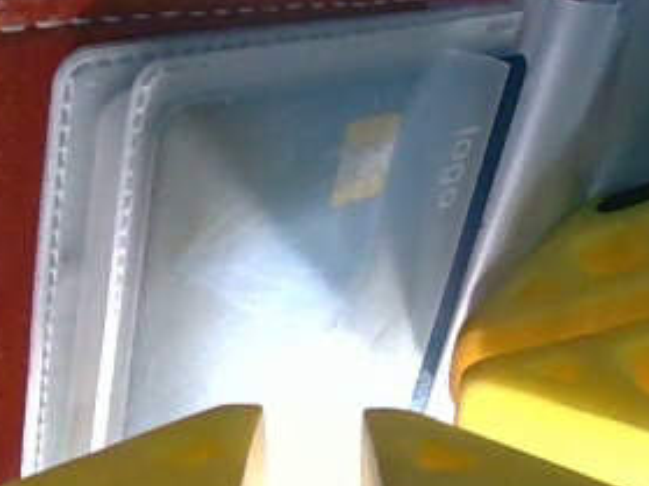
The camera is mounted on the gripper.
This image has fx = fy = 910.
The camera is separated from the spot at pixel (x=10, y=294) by eighty-two millimetres.
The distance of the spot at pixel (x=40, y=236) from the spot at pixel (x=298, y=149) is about twenty-eight millimetres.
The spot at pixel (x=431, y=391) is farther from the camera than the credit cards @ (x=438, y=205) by twenty-six millimetres.
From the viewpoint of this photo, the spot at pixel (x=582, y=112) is one hundred thirty-three millimetres away.
